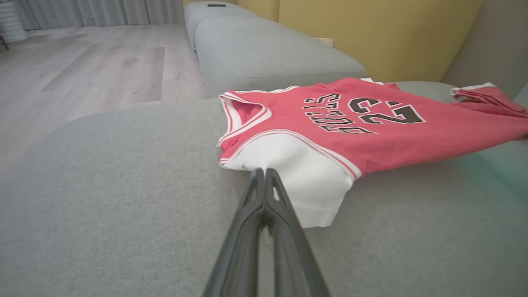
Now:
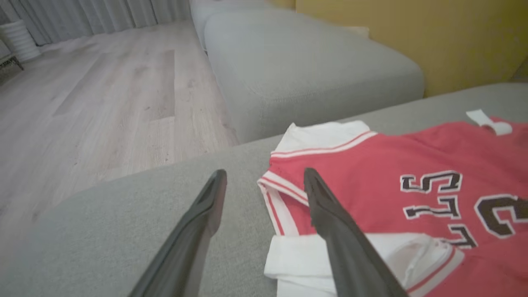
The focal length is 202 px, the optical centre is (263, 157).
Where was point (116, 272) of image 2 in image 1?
[123, 140]
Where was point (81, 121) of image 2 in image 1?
[69, 98]
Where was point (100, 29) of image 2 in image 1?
[92, 22]
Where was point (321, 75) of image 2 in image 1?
[286, 64]
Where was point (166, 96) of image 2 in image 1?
[154, 84]
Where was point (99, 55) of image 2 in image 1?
[89, 45]
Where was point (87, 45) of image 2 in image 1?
[77, 34]
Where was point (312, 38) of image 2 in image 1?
[284, 40]
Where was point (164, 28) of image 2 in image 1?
[156, 28]
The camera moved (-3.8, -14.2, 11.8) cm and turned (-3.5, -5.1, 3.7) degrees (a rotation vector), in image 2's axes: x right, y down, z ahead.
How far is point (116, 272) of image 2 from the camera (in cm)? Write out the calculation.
In image 1: (123, 140)
Lens distortion: too large to triangulate
Depth by eye ≈ 18.8 cm
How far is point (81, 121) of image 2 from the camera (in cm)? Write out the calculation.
In image 1: (69, 98)
Lens distortion: too large to triangulate
Depth by eye ≈ 107.0 cm
